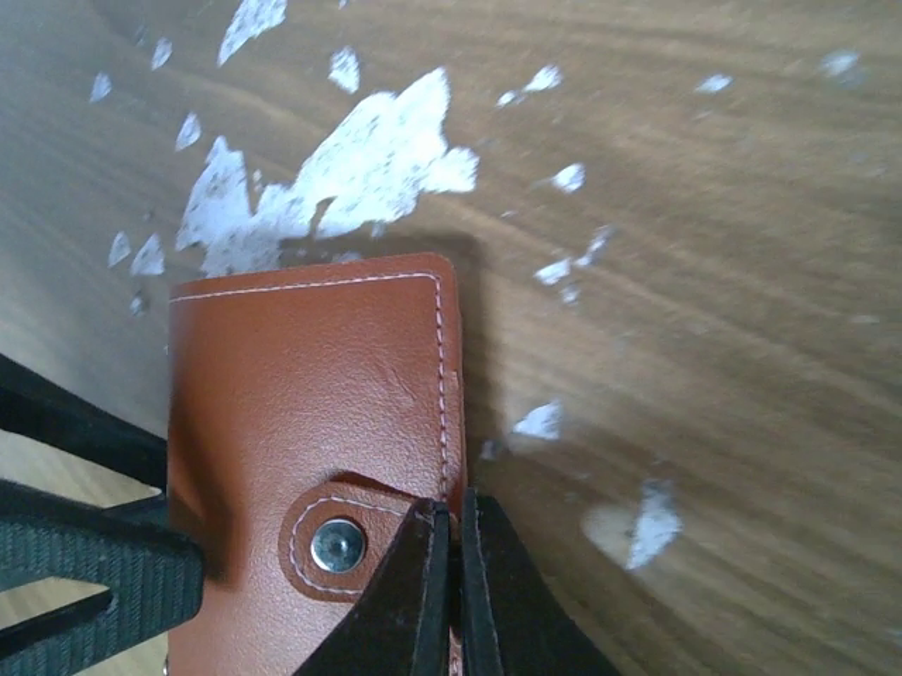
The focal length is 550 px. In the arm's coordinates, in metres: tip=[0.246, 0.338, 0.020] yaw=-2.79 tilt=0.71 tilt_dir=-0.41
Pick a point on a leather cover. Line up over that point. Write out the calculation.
Leather cover: pixel (317, 407)
Spot straight below the gripper: (456, 529)
Offset right in the image ≈ -0.027 m
Offset up in the image ≈ 0.020 m
Image right, in the arm's axes = (cos(yaw), sin(yaw)) = (cos(-2.79), sin(-2.79)) = (-0.939, -0.344)
Image up, in the arm's axes = (-sin(yaw), cos(yaw)) = (0.344, -0.939)
Move = offset right · image right + offset up · image up = -0.027 · (-0.939, -0.344) + 0.020 · (0.344, -0.939) = (0.032, -0.009) m
New position = tip + move = (0.246, 0.338) + (0.032, -0.009) = (0.278, 0.329) m
Distance to move = √(0.032² + (-0.009)²) = 0.033 m
Lined up before moving (within 0.02 m)? 0.033 ≥ 0.02, so no
